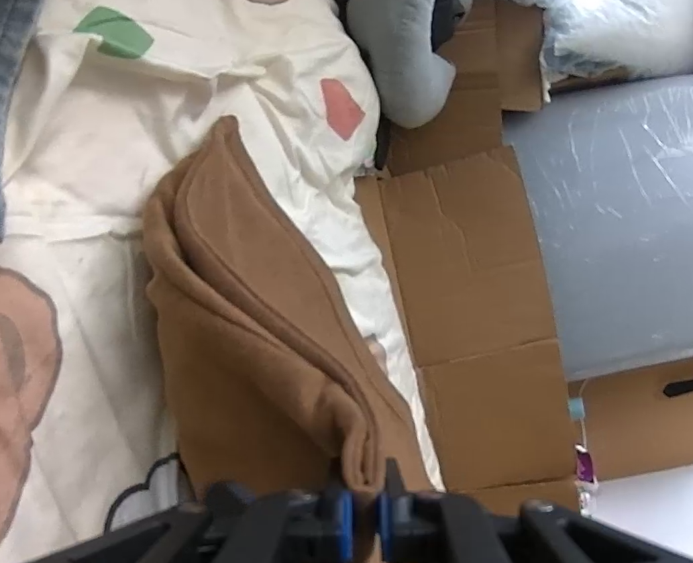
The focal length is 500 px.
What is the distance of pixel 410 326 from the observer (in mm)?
764

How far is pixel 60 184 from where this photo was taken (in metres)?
0.227

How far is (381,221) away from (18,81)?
0.605 metres

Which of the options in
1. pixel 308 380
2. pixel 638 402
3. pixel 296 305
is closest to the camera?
pixel 308 380

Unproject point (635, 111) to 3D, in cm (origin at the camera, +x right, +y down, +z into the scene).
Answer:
(44.6, -28.4, 65.9)

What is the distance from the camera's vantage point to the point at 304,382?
0.181m

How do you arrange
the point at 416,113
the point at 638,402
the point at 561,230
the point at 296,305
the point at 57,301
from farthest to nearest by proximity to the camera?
the point at 638,402
the point at 561,230
the point at 416,113
the point at 296,305
the point at 57,301

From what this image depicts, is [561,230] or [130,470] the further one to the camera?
[561,230]

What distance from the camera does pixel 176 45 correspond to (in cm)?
30.4

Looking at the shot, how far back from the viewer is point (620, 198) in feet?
2.205

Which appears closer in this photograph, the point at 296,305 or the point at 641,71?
the point at 296,305

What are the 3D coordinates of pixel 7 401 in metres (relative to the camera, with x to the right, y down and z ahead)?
(-0.142, 0.044, 0.168)

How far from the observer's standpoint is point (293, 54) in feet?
1.371

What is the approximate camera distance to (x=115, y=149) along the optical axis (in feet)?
0.865

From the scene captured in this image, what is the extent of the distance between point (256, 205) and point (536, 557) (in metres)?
0.324

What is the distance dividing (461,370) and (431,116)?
374 millimetres

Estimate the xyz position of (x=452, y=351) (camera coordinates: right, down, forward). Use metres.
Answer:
(0.161, 0.104, 0.740)

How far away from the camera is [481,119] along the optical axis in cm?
70.6

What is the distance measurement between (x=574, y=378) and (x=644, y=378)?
288mm

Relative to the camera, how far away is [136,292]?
260 mm

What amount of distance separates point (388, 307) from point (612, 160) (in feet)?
1.398

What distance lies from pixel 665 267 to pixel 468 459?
0.436 meters

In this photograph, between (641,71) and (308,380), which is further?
(641,71)
